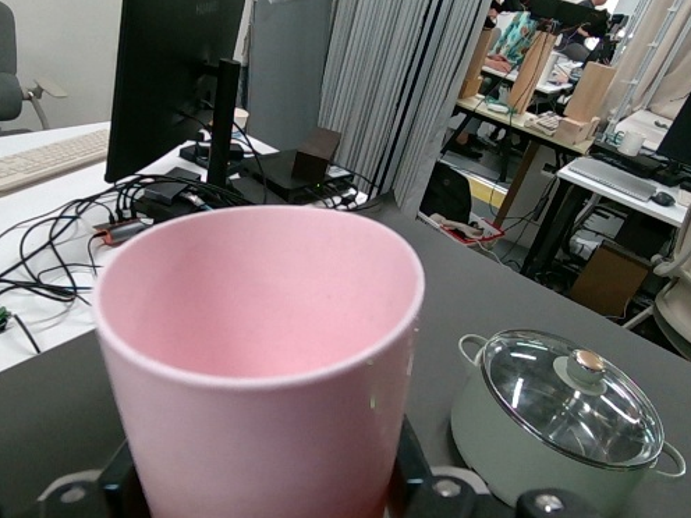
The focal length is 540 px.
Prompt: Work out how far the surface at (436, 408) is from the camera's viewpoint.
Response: ~828 millimeters

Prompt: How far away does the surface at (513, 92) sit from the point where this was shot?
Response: ~2690 millimeters

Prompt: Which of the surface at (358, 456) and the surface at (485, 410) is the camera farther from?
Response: the surface at (485, 410)

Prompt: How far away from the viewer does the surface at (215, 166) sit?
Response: ~1099 millimeters

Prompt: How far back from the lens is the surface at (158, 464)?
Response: ~101 millimeters

